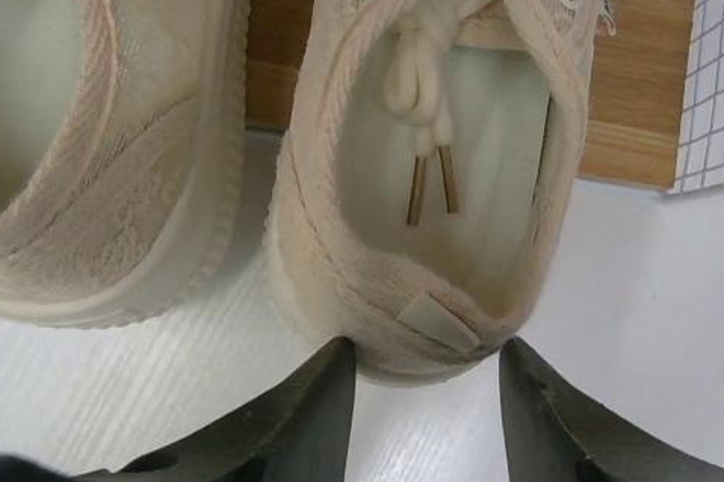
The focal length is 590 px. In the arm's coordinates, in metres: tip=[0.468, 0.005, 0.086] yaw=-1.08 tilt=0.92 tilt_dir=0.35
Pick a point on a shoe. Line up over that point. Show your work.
Shoe: at (433, 147)
Where the gripper would land: (426, 354)
Error right in the image ≈ -0.001 m
Error up in the image ≈ 0.048 m
Image right, in the arm's axes = (cos(yaw), sin(yaw)) = (cos(-1.08), sin(-1.08)) = (0.471, -0.882)
Image up, in the arm's axes = (-sin(yaw), cos(yaw)) = (0.882, 0.471)
Move = error right × image right + error up × image up = -0.001 × (0.471, -0.882) + 0.048 × (0.882, 0.471) = (0.042, 0.023) m
Goal = tip + move = (0.468, 0.005) + (0.042, 0.023) = (0.510, 0.028) m
Length of the move = √(0.042² + 0.023²) = 0.048 m
Lined up before moving (within 0.02 m)? 0.048 ≥ 0.02, so no
